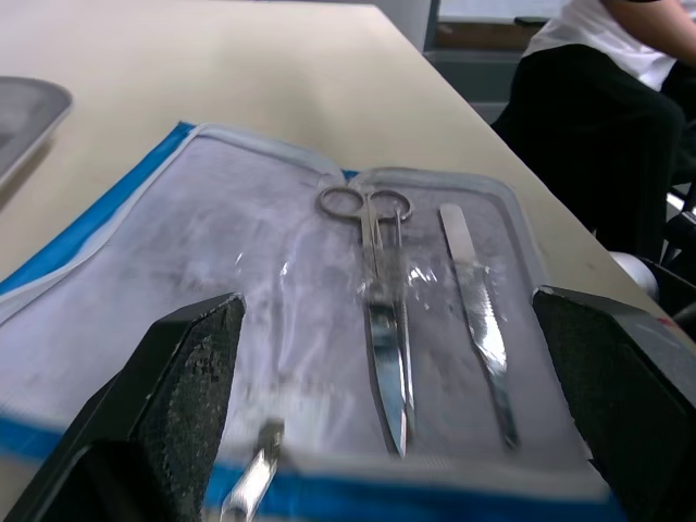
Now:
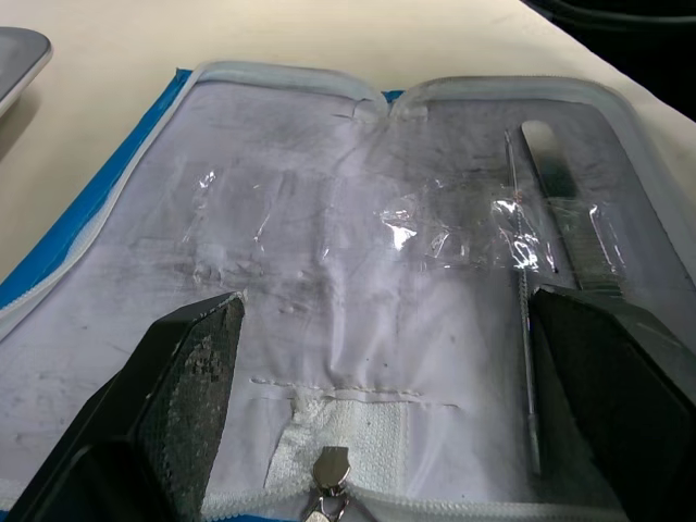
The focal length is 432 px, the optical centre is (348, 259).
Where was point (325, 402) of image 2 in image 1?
[271, 389]
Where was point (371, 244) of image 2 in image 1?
[318, 282]
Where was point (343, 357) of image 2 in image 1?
[288, 360]
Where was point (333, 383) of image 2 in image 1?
[278, 377]
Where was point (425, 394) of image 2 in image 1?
[342, 387]
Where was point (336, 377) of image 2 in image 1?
[281, 374]
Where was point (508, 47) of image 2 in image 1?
[446, 144]
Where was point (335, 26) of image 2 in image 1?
[312, 104]
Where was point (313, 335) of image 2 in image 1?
[269, 342]
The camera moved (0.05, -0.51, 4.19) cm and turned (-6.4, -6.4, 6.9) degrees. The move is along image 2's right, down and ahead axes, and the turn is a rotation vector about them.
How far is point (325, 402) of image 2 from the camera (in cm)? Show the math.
Same point in image 1: (271, 389)
Lens distortion: small
With the camera's turn undone = (271, 389) rotated by (6.4, 6.4, -6.9) degrees = (334, 342)
Shift in y = 342 - 402 = -60 px
Pixels from centre = 342 - 259 = 83 px
Depth = (focal length * move down - pixels from centre * move ahead) / shift = (432 * (-0.51) - 83 * 4.19) / (-60) = (-220.32 - 347.77) / (-60) = -568.09 / (-60) = 9.5 cm
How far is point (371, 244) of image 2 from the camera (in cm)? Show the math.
Same point in image 1: (318, 282)
Lens distortion: small
With the camera's turn undone = (318, 282) rotated by (6.4, 6.4, -6.9) degrees = (366, 234)
Shift in y = 234 - 244 = -10 px
Pixels from centre = 234 - 259 = -25 px
Depth = (focal length * move down - pixels from centre * move ahead) / shift = (432 * (-0.51) - (-25) * 4.19) / (-10) = (-220.32 - (-104.75)) / (-10) = -115.57 / (-10) = 11.6 cm
